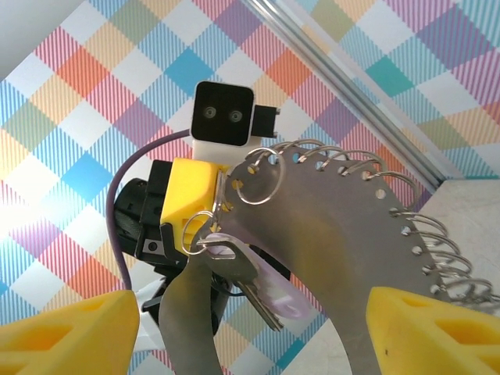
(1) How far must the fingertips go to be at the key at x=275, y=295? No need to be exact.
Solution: 24 millimetres
